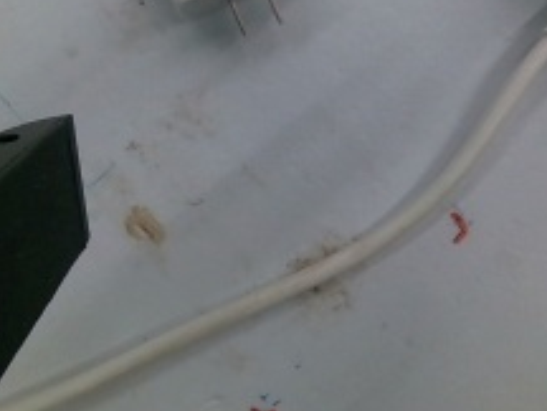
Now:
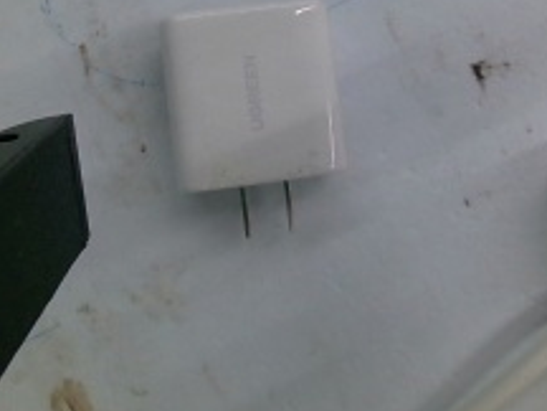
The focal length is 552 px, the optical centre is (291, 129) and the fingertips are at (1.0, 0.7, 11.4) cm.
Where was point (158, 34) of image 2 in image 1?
out of view
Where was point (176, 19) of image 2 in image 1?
out of view
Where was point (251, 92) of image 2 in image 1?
out of view
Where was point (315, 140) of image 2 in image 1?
out of view
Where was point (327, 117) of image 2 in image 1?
out of view
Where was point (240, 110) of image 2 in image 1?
out of view
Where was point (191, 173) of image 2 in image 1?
out of view
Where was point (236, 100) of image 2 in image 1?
out of view
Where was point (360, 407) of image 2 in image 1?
[385, 167]
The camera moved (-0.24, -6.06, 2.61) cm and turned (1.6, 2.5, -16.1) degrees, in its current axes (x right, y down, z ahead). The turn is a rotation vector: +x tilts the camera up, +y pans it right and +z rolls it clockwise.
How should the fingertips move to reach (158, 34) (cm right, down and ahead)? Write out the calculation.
Same point in image 1: out of view, so can't triangulate
Depth ≈ 17.2 cm
Right of the camera = (x − centre x) × depth ÷ focal length = (158 − 291) × 17.2 ÷ 552 = -4.1 cm
Down from the camera = (y − centre y) × depth ÷ focal length = (34 − 129) × 17.2 ÷ 552 = -3.0 cm
From the fingertips = (right, down, depth) − fingertips = (-4.1, -3.0, 17.2) − (1.0, 0.7, 11.4) = (-5.1, -3.7, 5.8) cm
Would the fingertips close on that exact spot? no
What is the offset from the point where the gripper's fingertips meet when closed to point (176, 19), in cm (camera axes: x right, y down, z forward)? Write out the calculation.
Same point in image 1: out of view, so can't triangulate
Depth ≈ 14.8 cm
Right of the camera = (x − centre x) × depth ÷ focal length = (176 − 291) × 14.8 ÷ 552 = -3.1 cm
Down from the camera = (y − centre y) × depth ÷ focal length = (19 − 129) × 14.8 ÷ 552 = -2.9 cm
From the fingertips = (right, down, depth) − fingertips = (-3.1, -2.9, 14.8) − (1.0, 0.7, 11.4) = (-4.1, -3.6, 3.4) cm
Would the fingertips close on that exact spot? no
